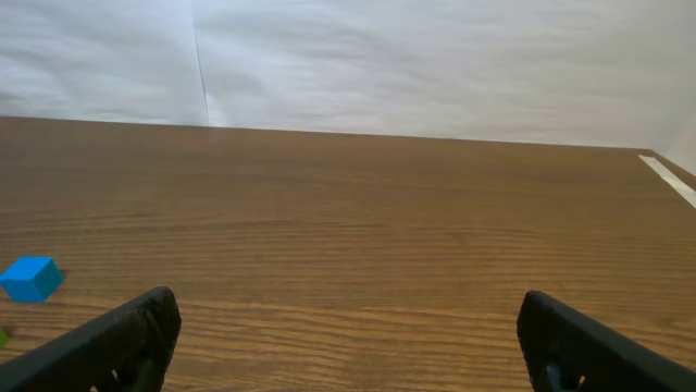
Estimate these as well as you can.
what sideways move puts the gripper in line with the small blue cube in millimeters? -> 260mm to the left
Compute the distance along the gripper's forward axis from the finger tips to the small blue cube. (Unit: millimeters) -> About 147mm
